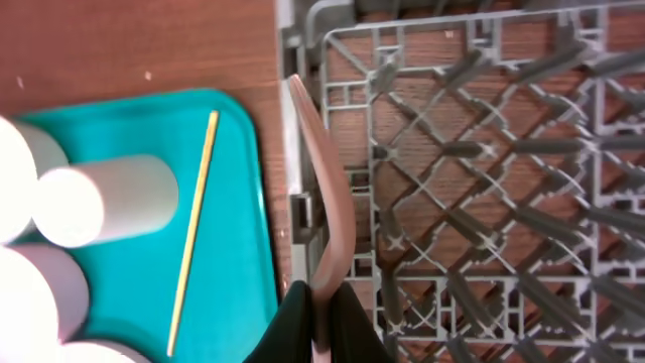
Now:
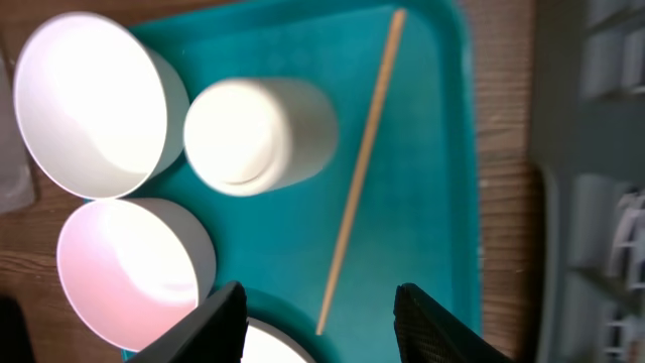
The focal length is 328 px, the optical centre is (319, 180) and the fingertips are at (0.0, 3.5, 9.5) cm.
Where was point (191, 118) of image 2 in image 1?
[37, 194]
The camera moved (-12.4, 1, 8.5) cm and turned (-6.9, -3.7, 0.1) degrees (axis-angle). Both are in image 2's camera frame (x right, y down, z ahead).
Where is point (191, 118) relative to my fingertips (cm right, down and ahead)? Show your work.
Same point in image 1: (37, 194)
Lens distortion: small
Without the rotation = (37, 194) rotated by (6.9, 3.7, -0.1) degrees = (71, 155)
Shift in x = 71 - 191 = -120 px
Pixels from centre = 71 - 319 = -248 px
Depth = (focal length × move right - pixels from centre × move ahead) / shift = (328 × (-12.4) - (-248) × 8.5) / (-120) = (-4067.2 - (-2108)) / (-120) = -1959.2 / (-120) = 16.3 cm
Right of the camera = (x - centre x) × depth / focal length = (191 - 319) × 16.3 / 328 = -6.4 cm
Down from the camera = (y - centre y) × depth / focal length = (118 - 180) × 16.3 / 328 = -3.1 cm
From the fingertips = (right, down, depth) - fingertips = (-6.4, -3.1, 16.3) - (0.0, 3.5, 9.5) = (-6.4, -6.6, 6.8) cm
If I closed now, would that point be between the fingertips? no
